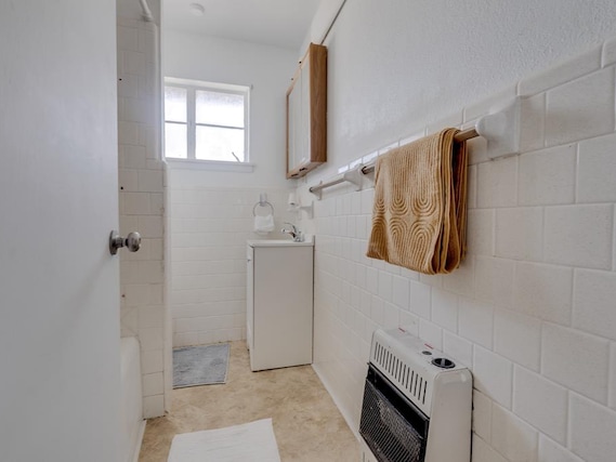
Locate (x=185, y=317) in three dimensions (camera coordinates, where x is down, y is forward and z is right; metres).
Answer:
(0.74, 2.67, -1.03)

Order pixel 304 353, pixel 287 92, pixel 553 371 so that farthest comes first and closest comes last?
pixel 287 92, pixel 304 353, pixel 553 371

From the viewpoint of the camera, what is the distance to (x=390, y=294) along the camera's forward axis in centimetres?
127

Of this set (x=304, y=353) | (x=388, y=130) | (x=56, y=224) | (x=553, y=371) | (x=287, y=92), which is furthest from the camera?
(x=287, y=92)

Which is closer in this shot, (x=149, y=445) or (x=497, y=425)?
(x=497, y=425)

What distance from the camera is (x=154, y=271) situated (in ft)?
5.74

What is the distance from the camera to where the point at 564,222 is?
2.02ft

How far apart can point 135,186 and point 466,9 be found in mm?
1684

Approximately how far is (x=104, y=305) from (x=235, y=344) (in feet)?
6.97

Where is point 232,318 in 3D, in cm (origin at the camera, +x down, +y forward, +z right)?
(78, 278, -67)

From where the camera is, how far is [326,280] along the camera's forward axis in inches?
79.8

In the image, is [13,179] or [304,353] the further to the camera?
[304,353]

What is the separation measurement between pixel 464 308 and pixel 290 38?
2663mm

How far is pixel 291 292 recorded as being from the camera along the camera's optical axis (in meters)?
2.22

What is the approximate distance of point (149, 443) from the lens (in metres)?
1.55

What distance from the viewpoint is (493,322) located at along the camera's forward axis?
78 centimetres

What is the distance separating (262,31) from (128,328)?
242 centimetres

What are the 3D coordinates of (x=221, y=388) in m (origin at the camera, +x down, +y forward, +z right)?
(1.01, 2.00, -0.55)

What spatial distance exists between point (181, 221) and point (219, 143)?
78 cm

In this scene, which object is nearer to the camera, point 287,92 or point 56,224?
point 56,224

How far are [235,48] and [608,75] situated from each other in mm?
2809

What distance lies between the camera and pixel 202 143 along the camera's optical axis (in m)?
2.81

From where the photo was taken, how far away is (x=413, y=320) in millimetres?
1122
